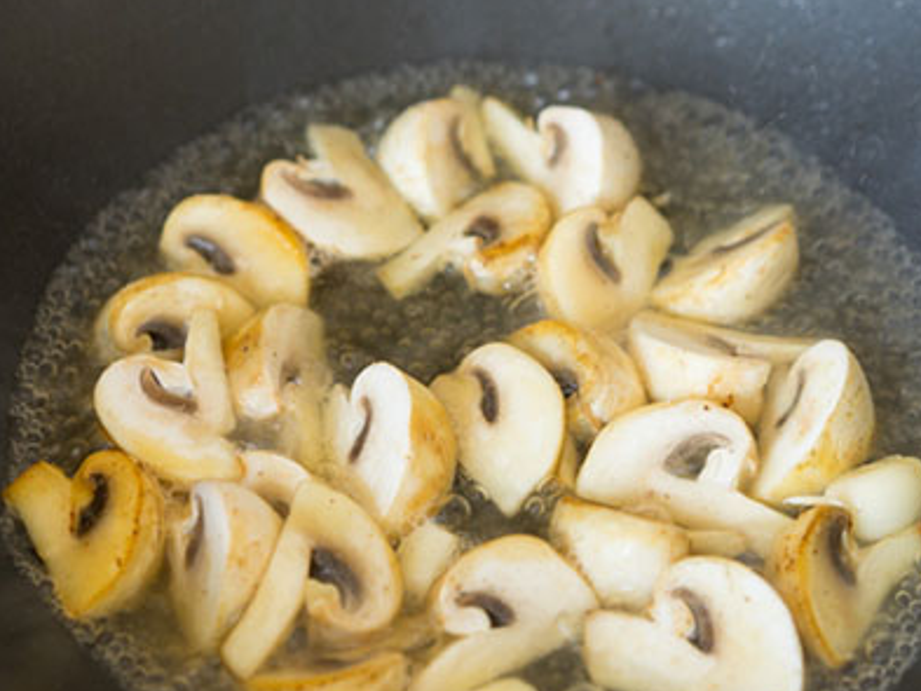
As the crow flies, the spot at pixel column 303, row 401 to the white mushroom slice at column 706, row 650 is 100 mm.
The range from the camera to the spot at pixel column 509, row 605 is 419 mm.
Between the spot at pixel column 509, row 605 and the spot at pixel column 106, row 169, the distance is 144 mm.
